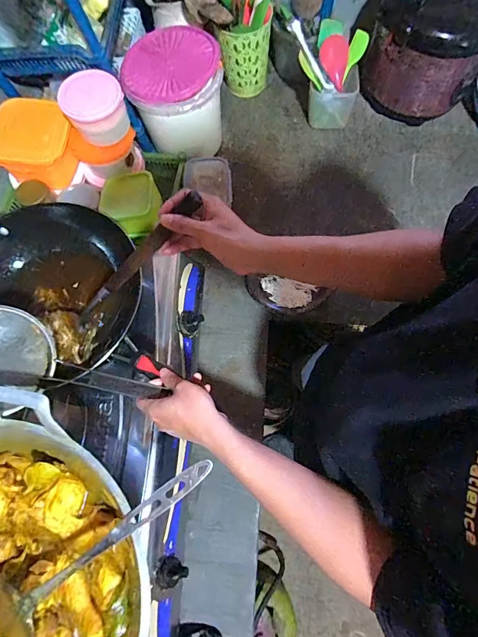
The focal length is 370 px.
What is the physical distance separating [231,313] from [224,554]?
18.06 inches

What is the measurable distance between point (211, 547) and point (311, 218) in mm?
730

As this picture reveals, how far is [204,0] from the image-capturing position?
78.8 centimetres

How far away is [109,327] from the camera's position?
0.67 metres

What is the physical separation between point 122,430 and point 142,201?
17.36 inches

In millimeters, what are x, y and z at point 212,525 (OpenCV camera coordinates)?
(-47, 381, 693)

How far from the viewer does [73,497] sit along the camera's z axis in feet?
1.67

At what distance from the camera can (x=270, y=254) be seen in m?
0.44

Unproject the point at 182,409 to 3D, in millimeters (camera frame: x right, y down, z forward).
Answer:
(-69, 112, 464)

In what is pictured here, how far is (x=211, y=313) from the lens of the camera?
2.676 ft

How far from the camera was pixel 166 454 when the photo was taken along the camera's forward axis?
0.65 meters

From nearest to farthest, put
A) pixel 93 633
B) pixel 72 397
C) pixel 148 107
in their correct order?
1. pixel 93 633
2. pixel 72 397
3. pixel 148 107

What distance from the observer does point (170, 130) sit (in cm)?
87.9

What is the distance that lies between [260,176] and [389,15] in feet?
1.42

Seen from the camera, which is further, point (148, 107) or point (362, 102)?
point (362, 102)

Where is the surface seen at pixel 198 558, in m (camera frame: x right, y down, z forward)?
(-0.071, 0.431, 0.677)

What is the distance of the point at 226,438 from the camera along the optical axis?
0.44 metres

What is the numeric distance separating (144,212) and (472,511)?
0.71 metres

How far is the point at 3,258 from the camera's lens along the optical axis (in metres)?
0.67

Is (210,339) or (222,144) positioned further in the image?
(222,144)

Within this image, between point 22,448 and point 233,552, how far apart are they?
1.338 feet

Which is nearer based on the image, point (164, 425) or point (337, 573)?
point (337, 573)

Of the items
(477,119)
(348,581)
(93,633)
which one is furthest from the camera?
(477,119)
